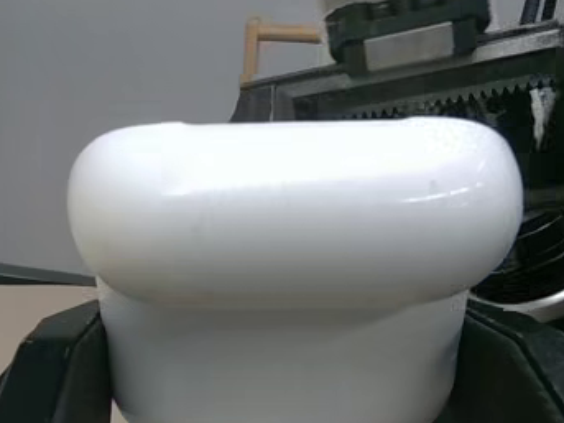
Need depth of the surface at <448, 255> from the camera.
75mm

Need depth of the surface at <415, 227> from the camera.
73mm

Need depth of the surface at <520, 305> from the camera.
277mm

